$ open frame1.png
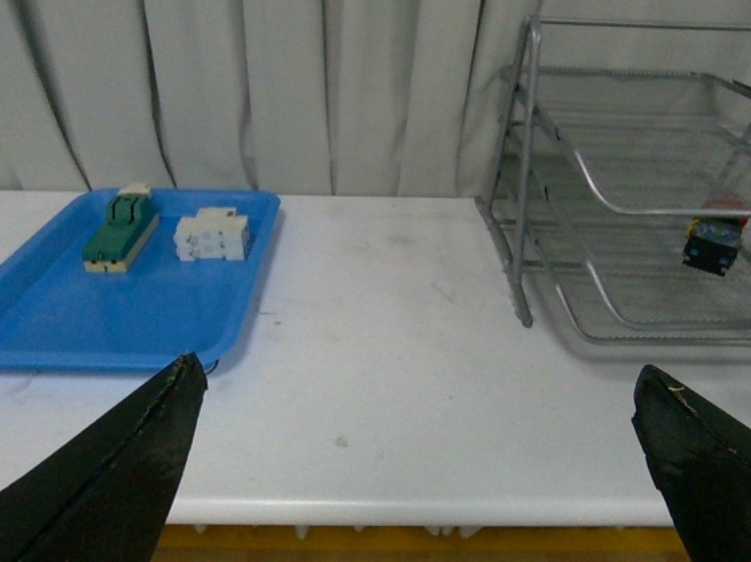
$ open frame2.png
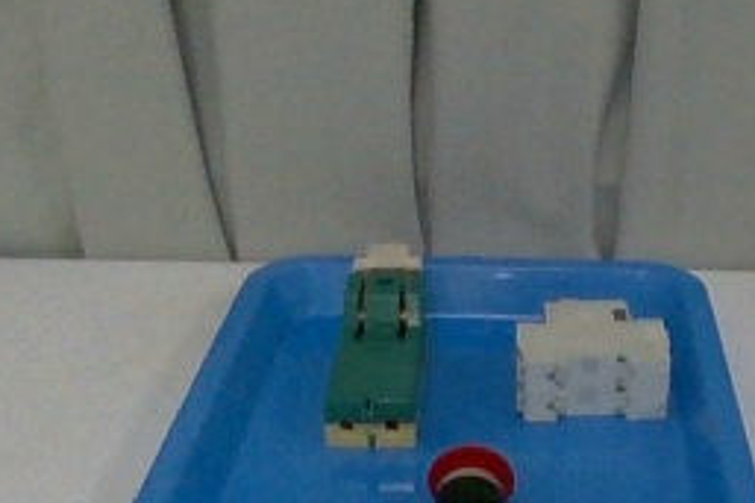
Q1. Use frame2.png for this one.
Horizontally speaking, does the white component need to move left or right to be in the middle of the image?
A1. left

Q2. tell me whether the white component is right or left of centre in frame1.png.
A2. left

